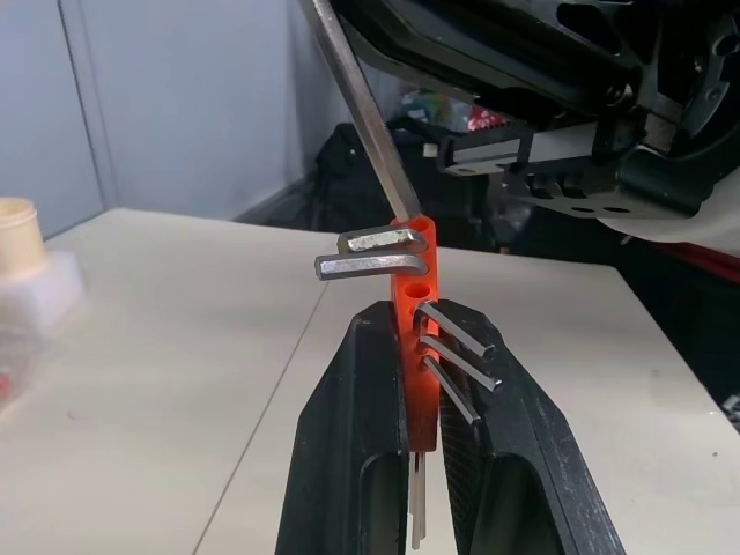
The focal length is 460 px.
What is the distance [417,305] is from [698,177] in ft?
0.23

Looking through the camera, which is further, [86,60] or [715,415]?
[86,60]

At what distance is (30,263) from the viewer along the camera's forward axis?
0.41 m

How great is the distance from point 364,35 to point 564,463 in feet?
0.25

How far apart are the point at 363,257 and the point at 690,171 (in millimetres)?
75

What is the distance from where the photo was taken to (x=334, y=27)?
2.95 inches

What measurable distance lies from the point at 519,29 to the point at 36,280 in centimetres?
47.1

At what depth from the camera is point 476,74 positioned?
0.278ft

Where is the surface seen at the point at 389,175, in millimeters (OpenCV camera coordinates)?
(4, -20, 89)

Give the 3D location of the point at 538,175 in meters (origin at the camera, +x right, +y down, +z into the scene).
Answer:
(0.040, -0.025, 0.109)

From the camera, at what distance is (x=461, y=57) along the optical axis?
0.08 metres

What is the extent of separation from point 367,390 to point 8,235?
0.46 m

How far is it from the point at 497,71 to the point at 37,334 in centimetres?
48.1

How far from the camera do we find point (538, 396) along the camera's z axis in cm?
6.9

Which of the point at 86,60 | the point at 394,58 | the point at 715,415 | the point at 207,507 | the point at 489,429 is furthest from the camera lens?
the point at 86,60

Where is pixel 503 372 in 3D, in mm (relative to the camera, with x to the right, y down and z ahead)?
(21, 15, 71)

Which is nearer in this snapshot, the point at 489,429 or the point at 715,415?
the point at 489,429

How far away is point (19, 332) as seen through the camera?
41.0 cm

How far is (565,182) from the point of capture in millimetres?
104

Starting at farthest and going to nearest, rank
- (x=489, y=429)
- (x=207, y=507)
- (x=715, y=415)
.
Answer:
(x=715, y=415) > (x=207, y=507) > (x=489, y=429)

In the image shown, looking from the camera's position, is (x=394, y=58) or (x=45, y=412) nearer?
(x=394, y=58)

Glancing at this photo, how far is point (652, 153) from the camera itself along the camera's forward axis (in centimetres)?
9.3

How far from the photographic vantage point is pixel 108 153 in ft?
2.74
